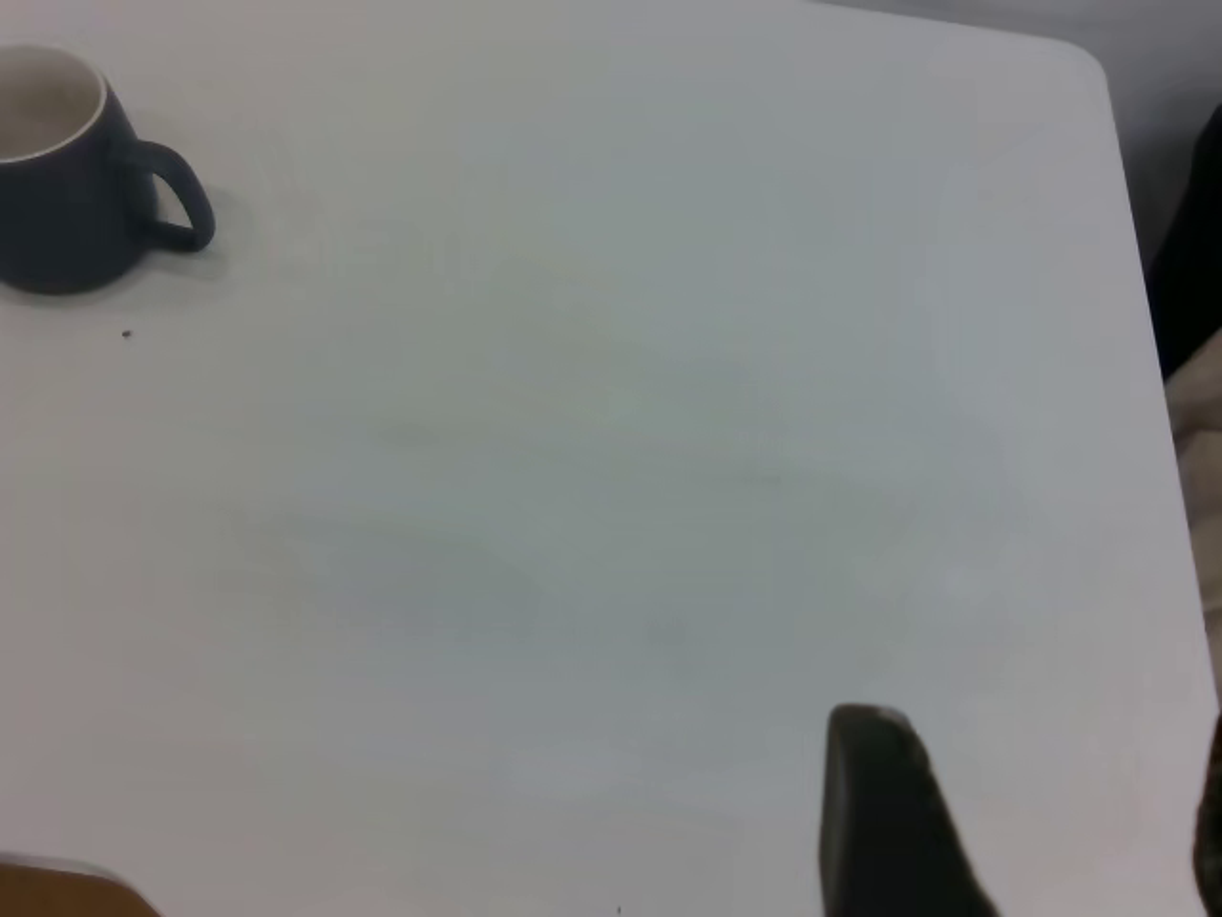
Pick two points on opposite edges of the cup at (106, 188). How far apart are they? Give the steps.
Physical size: about 9.7 cm
Opposite edges: (106, 81), (106, 281)
Size in pixels = 281 - 81 = 200 px
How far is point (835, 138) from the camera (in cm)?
67.2
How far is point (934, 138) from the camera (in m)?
0.681
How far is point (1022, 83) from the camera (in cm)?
71.4
